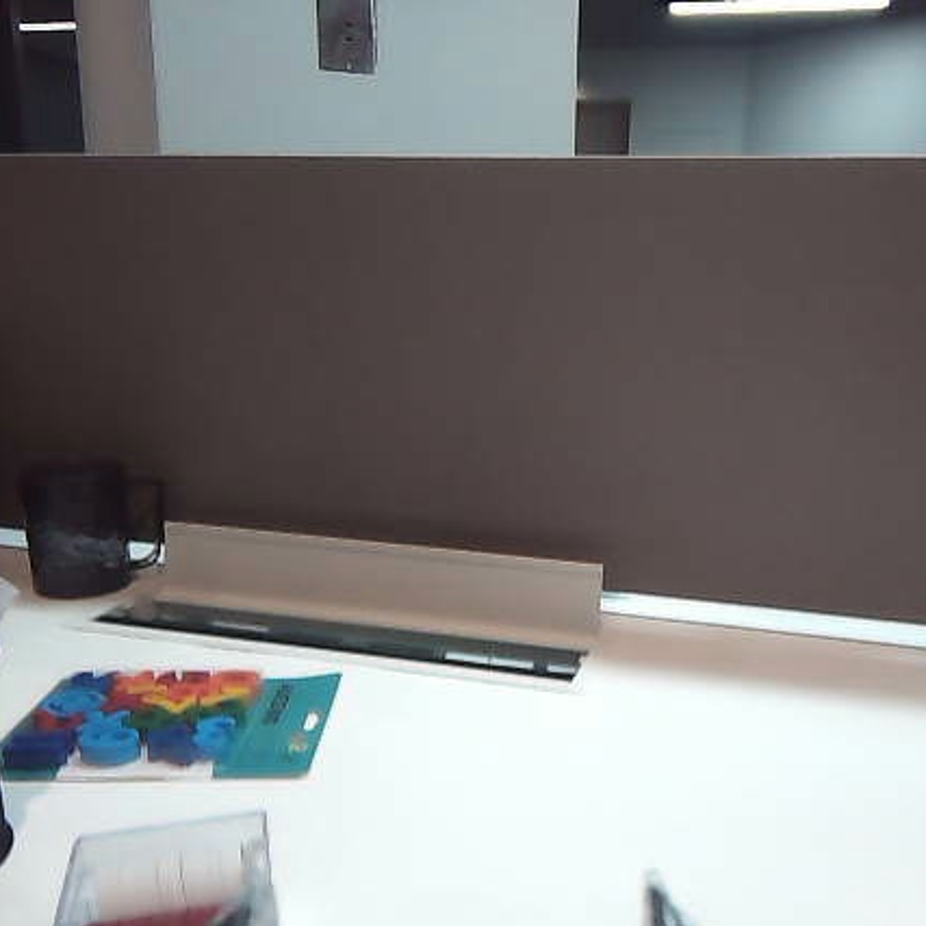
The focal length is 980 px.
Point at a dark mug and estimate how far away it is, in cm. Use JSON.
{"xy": [83, 530], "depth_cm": 78.5}
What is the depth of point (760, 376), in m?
0.695
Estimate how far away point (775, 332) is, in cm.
68.4
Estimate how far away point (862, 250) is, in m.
0.657
